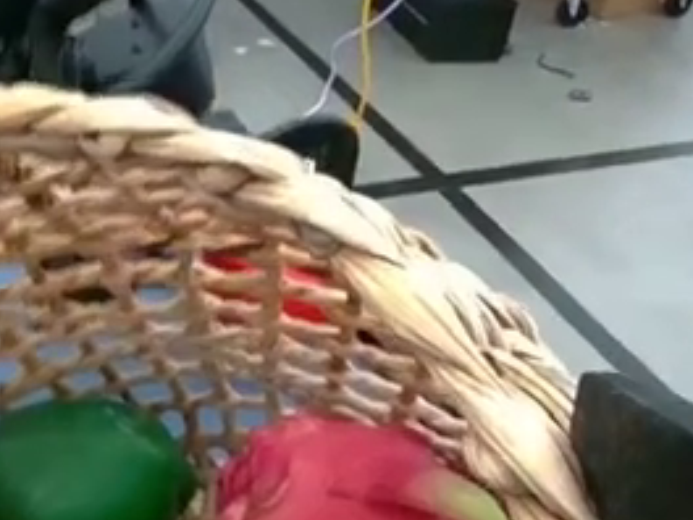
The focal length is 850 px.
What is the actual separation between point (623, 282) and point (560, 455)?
2.055 meters

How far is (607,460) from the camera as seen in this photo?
0.349 ft

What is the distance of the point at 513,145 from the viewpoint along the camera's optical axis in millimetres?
2473

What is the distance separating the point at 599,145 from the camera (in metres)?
2.563

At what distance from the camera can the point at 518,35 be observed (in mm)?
3108

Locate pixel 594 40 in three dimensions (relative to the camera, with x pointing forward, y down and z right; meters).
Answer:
(3.171, -0.760, 0.834)

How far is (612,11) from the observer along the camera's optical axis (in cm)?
324.7

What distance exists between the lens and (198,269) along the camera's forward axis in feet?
0.592

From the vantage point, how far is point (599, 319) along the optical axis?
195.5 centimetres

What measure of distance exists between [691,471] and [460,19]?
2803mm

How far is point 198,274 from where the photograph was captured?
18.2 cm

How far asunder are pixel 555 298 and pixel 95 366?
1.847 meters

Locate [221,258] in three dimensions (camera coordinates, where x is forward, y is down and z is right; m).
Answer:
(0.177, 0.000, -0.026)

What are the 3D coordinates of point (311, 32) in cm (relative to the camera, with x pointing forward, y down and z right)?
(283.8, -74.5, -12.8)

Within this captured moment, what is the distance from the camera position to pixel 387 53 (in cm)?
280.0

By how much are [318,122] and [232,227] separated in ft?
1.444
